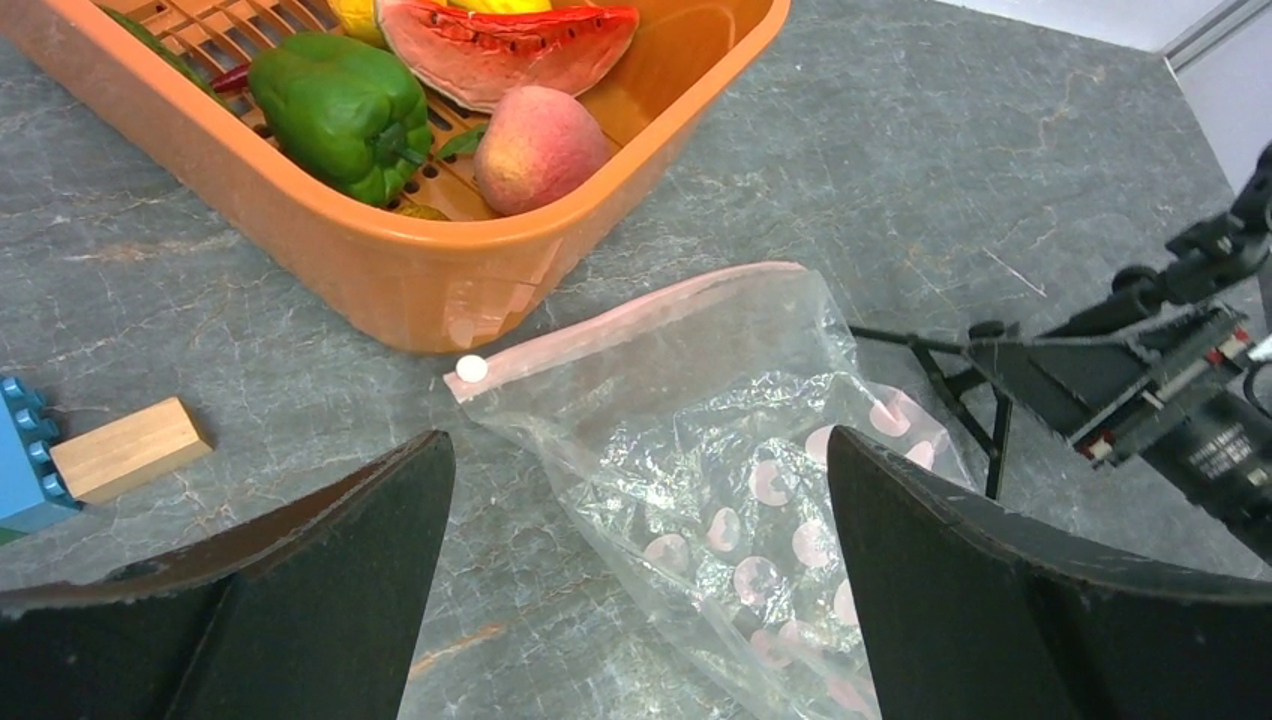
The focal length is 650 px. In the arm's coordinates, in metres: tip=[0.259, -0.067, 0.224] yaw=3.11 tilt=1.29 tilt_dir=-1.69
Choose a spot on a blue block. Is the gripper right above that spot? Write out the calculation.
Blue block: pixel (23, 450)
Where the gripper would land: (517, 551)
Offset right in the picture ~ -0.207 m
Offset up in the picture ~ 0.029 m
Picture right, in the arm's axes = (cos(yaw), sin(yaw)) = (cos(3.11), sin(3.11)) = (-1.000, 0.032)
Picture up, in the arm's axes = (-sin(yaw), cos(yaw)) = (-0.032, -1.000)
Move = offset right * picture right + offset up * picture up = -0.207 * (-1.000, 0.032) + 0.029 * (-0.032, -1.000) = (0.206, -0.036) m
Goal = tip + move = (0.259, -0.067) + (0.206, -0.036) = (0.465, -0.103) m
Distance to move = sqrt(0.206**2 + (-0.036)**2) = 0.209 m
Lined up (within 0.02 m)? 0.209 >= 0.02, so no
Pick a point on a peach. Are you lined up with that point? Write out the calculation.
Peach: pixel (540, 147)
Where the gripper would land: (517, 551)
Offset right in the picture ~ -0.013 m (measured in the arm's xy plane; from this camera angle, the point appears right of the landing spot)
Offset up in the picture ~ 0.187 m
Picture right, in the arm's axes = (cos(yaw), sin(yaw)) = (cos(3.11), sin(3.11)) = (-1.000, 0.032)
Picture up, in the arm's axes = (-sin(yaw), cos(yaw)) = (-0.032, -1.000)
Move = offset right * picture right + offset up * picture up = -0.013 * (-1.000, 0.032) + 0.187 * (-0.032, -1.000) = (0.007, -0.187) m
Goal = tip + move = (0.259, -0.067) + (0.007, -0.187) = (0.266, -0.254) m
Distance to move = sqrt(0.007**2 + (-0.187)**2) = 0.187 m
Lined up (within 0.02 m)? 0.187 >= 0.02, so no
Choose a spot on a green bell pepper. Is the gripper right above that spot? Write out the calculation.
Green bell pepper: pixel (345, 113)
Where the gripper would land: (517, 551)
Offset right in the picture ~ -0.105 m
Offset up in the picture ~ 0.187 m
Picture right, in the arm's axes = (cos(yaw), sin(yaw)) = (cos(3.11), sin(3.11)) = (-1.000, 0.032)
Picture up, in the arm's axes = (-sin(yaw), cos(yaw)) = (-0.032, -1.000)
Move = offset right * picture right + offset up * picture up = -0.105 * (-1.000, 0.032) + 0.187 * (-0.032, -1.000) = (0.099, -0.190) m
Goal = tip + move = (0.259, -0.067) + (0.099, -0.190) = (0.358, -0.257) m
Distance to move = sqrt(0.099**2 + (-0.190)**2) = 0.214 m
Lined up (within 0.02 m)? 0.214 >= 0.02, so no
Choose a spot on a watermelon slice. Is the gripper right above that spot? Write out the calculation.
Watermelon slice: pixel (510, 45)
Where the gripper would land: (517, 551)
Offset right in the picture ~ -0.033 m
Offset up in the picture ~ 0.272 m
Picture right, in the arm's axes = (cos(yaw), sin(yaw)) = (cos(3.11), sin(3.11)) = (-1.000, 0.032)
Picture up, in the arm's axes = (-sin(yaw), cos(yaw)) = (-0.032, -1.000)
Move = offset right * picture right + offset up * picture up = -0.033 * (-1.000, 0.032) + 0.272 * (-0.032, -1.000) = (0.024, -0.273) m
Goal = tip + move = (0.259, -0.067) + (0.024, -0.273) = (0.283, -0.340) m
Distance to move = sqrt(0.024**2 + (-0.273)**2) = 0.274 m
Lined up (within 0.02 m)? 0.274 >= 0.02, so no
